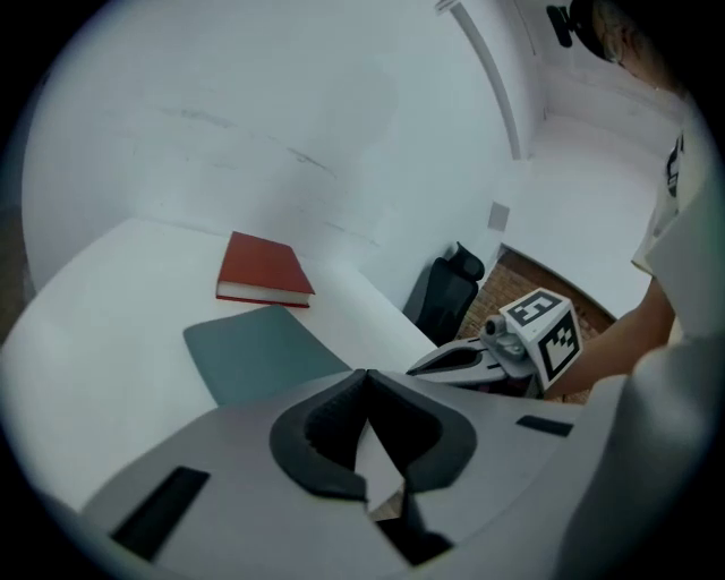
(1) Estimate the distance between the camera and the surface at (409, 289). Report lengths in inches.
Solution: That's 40.7 inches.
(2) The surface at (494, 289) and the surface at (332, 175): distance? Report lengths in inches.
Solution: I'd say 60.5 inches.
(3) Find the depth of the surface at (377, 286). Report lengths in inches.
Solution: I'd say 33.5 inches.
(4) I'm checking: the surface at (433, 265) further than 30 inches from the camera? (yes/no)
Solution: yes
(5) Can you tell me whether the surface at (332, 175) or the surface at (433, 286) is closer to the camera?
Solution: Looks like the surface at (332, 175).
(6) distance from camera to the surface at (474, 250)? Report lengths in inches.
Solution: Its depth is about 49.8 inches.
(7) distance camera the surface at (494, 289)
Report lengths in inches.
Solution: Depth: 50.5 inches.
